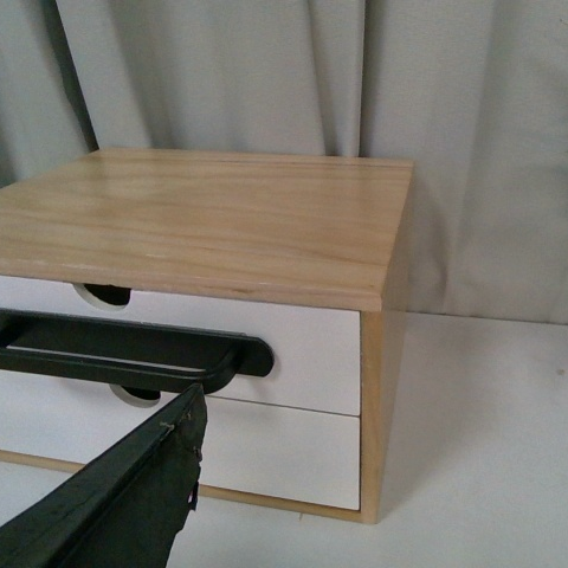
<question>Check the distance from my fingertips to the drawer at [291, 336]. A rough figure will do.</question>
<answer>18 cm</answer>
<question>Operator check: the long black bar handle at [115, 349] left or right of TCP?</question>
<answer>Left</answer>
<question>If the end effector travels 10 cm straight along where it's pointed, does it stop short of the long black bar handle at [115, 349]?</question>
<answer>Yes</answer>
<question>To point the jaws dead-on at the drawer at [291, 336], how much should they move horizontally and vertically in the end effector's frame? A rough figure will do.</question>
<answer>Left: 4 cm, down: 9 cm</answer>
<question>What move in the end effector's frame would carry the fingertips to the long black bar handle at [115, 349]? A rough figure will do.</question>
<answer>Left: 16 cm, down: 11 cm, forward: 16 cm</answer>
